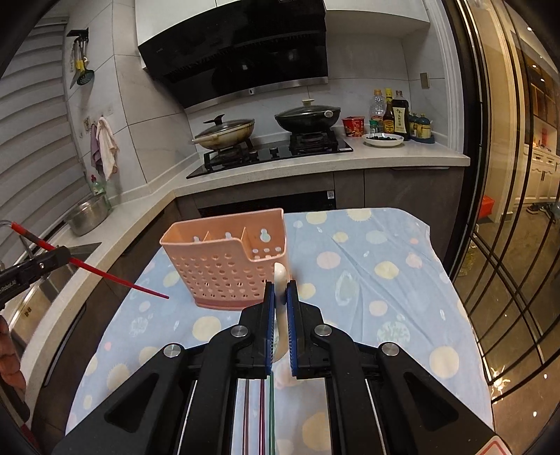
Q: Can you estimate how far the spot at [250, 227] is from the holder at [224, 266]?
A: About 7.2 cm.
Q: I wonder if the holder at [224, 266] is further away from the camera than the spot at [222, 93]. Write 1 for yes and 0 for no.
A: 0
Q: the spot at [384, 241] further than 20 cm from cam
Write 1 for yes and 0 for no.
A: 1
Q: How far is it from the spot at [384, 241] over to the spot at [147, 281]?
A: About 55.5 cm.
